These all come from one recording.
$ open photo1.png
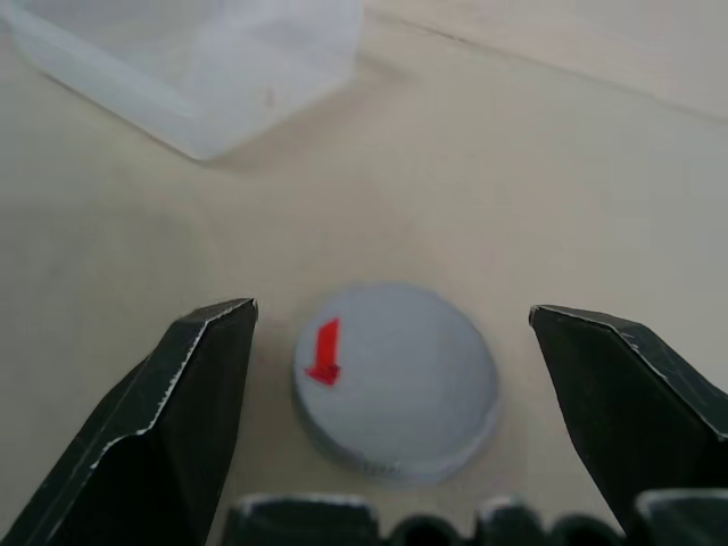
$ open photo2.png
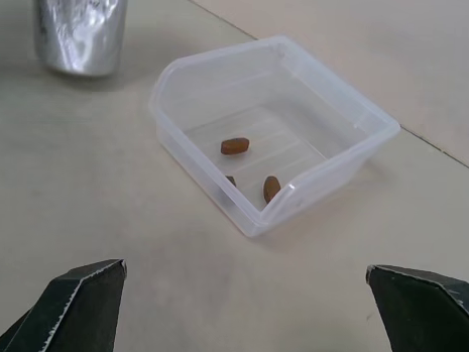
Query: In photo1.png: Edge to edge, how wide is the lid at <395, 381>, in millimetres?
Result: about 46 mm
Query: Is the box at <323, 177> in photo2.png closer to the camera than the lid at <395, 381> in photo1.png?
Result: nope
